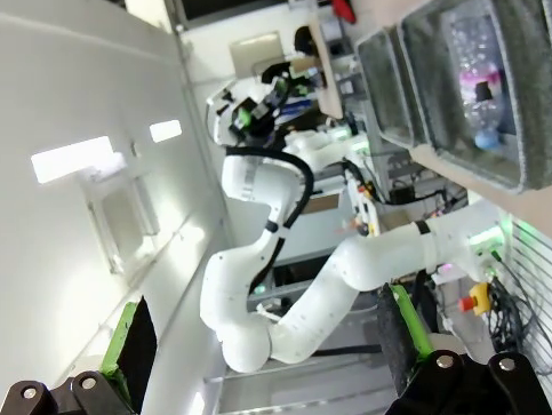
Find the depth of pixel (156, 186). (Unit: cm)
about 388 cm
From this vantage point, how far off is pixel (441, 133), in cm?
about 61 cm
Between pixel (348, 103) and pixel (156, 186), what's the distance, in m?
about 2.21 m
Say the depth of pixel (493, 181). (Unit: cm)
about 42 cm
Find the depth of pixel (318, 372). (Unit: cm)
about 390 cm
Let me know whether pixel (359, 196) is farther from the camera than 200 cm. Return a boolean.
true
